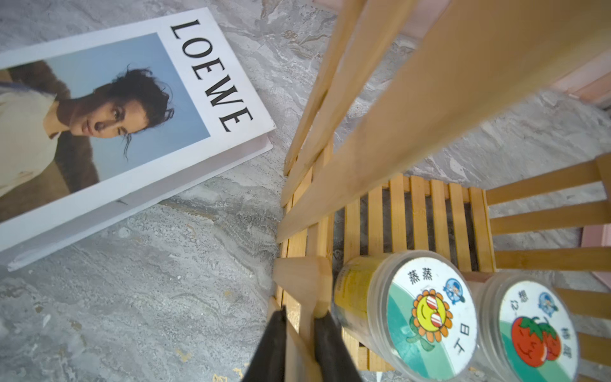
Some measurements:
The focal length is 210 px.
aim check on the sunflower-lidded jar located at <404, 307>, tolerance 4.6cm
(yes/no) no
